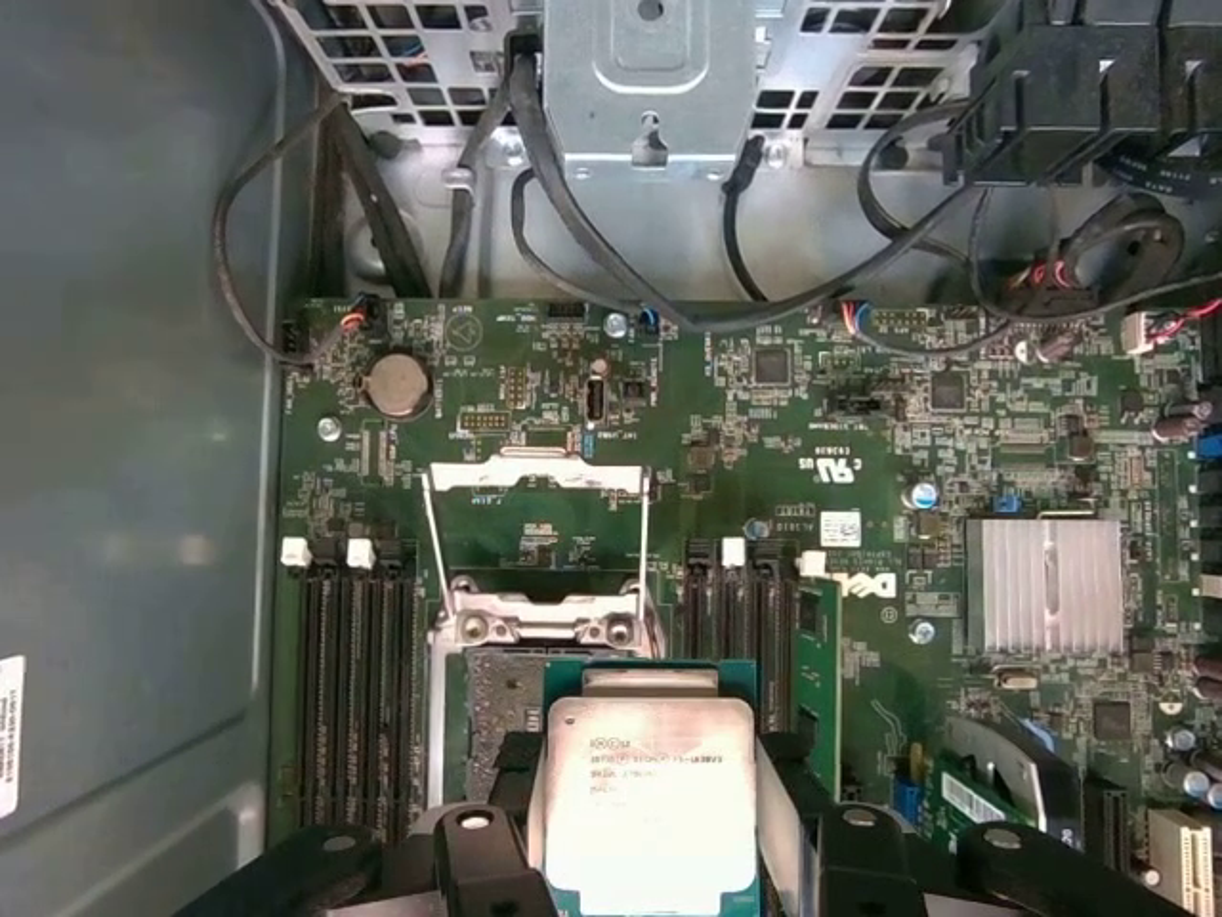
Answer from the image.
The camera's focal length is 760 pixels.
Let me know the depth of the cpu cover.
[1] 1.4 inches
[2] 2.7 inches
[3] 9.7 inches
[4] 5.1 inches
[3]
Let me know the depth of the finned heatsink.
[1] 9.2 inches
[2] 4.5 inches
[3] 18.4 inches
[1]
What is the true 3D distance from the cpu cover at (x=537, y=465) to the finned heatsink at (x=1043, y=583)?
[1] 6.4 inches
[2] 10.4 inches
[1]
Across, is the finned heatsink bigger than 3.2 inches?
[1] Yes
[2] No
[2]
